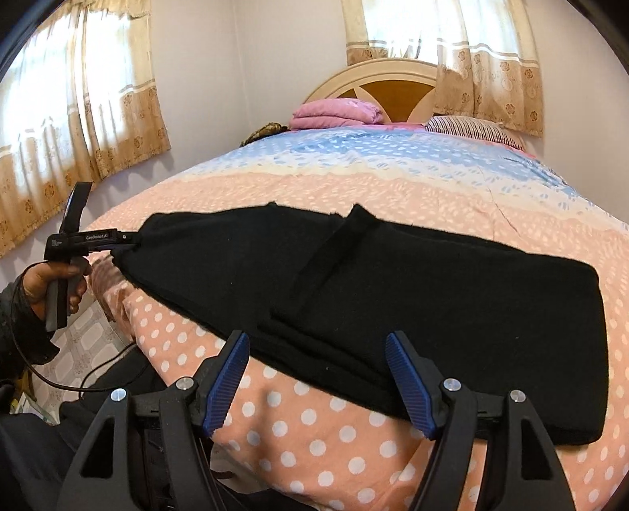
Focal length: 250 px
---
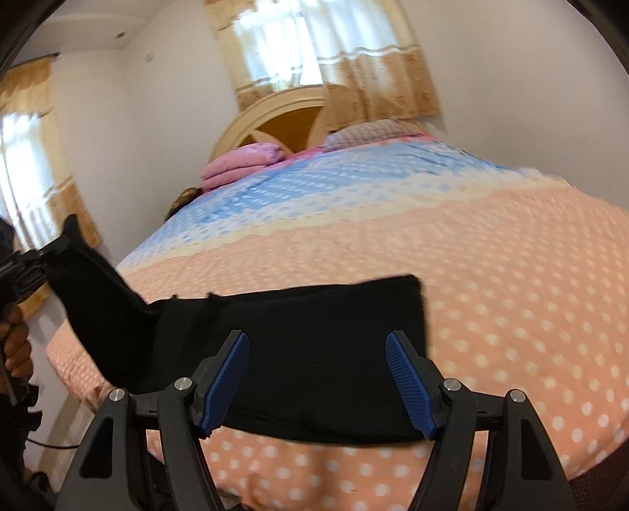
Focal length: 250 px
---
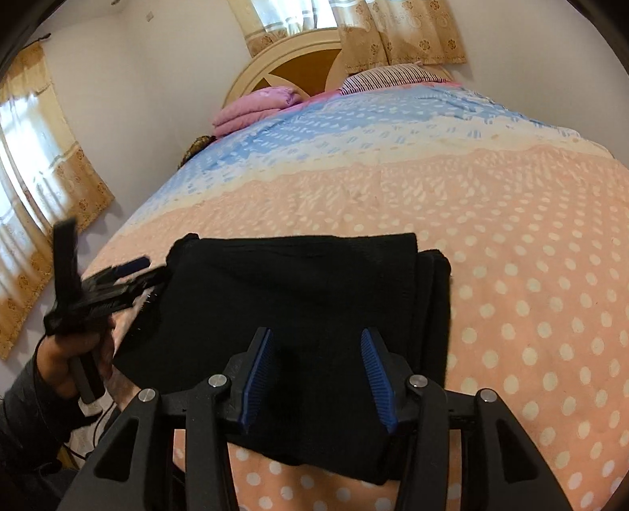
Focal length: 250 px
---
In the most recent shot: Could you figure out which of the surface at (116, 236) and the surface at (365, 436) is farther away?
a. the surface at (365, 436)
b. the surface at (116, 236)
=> b. the surface at (116, 236)
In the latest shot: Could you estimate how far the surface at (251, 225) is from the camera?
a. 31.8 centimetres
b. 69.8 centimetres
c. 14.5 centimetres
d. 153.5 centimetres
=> a. 31.8 centimetres
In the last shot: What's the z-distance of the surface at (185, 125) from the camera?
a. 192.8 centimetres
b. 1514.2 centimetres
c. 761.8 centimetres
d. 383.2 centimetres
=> a. 192.8 centimetres
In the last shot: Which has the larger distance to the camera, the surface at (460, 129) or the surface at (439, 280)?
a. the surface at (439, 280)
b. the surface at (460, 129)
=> b. the surface at (460, 129)
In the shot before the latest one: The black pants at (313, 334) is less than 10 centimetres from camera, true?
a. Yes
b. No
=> b. No
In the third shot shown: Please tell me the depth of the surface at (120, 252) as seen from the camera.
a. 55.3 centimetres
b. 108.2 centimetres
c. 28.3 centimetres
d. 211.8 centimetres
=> a. 55.3 centimetres
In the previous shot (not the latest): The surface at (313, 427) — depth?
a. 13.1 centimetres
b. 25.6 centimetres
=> a. 13.1 centimetres
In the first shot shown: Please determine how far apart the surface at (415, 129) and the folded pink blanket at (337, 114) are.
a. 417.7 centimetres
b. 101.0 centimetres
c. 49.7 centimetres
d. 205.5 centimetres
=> c. 49.7 centimetres
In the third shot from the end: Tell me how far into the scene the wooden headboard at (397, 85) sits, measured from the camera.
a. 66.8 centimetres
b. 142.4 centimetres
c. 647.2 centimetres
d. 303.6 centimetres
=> b. 142.4 centimetres
